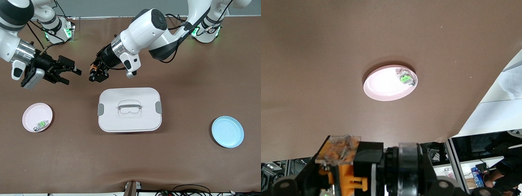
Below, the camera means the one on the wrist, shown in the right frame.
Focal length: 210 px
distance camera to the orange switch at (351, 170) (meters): 0.127
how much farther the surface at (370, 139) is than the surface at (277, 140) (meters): 0.150
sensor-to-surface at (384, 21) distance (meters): 0.510
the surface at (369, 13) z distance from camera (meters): 0.483
